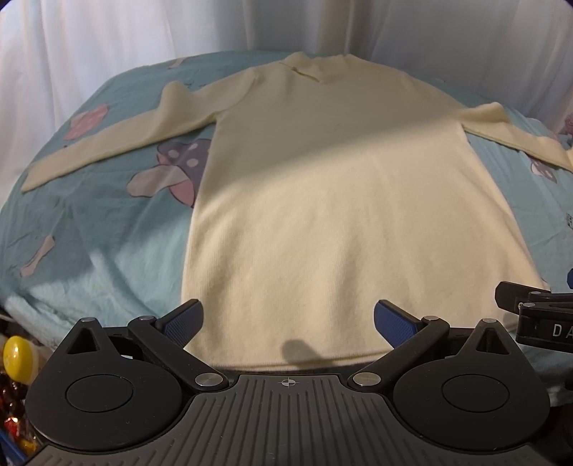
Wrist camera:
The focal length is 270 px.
Tell me how far into the scene the point at <311, 272> sits, measured from the camera. Measure in inches. Digits only. 8.7
Compare the depth of the point at <373, 129> and the point at <138, 60>. Which is farther? point at <138, 60>
Based on this photo, what's the distance between the point at <220, 364> and the point at <373, 129>, in inches? Digits only. 12.9
Is the point at <155, 100> at a shallower depth than the point at <505, 348>? Return a boolean. false
What distance is the point at <223, 156> from the camera at, in inches? Digits only. 11.7
